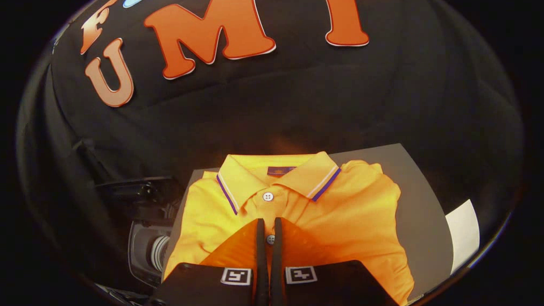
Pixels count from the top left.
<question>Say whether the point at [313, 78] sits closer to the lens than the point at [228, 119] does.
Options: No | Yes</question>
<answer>Yes</answer>
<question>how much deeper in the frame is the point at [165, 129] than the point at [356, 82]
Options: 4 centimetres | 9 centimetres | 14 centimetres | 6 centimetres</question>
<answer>9 centimetres</answer>
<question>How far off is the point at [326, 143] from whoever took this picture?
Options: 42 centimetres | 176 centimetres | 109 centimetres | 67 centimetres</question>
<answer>67 centimetres</answer>
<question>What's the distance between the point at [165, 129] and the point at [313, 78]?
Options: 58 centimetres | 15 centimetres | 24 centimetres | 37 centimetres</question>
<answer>58 centimetres</answer>
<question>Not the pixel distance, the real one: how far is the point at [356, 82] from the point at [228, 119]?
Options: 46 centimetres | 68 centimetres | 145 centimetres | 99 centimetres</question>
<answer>46 centimetres</answer>
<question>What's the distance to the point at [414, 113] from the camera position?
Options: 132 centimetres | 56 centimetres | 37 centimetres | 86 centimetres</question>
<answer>56 centimetres</answer>
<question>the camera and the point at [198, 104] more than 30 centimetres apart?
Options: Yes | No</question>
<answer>Yes</answer>
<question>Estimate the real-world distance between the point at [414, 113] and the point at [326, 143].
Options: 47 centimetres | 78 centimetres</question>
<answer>47 centimetres</answer>
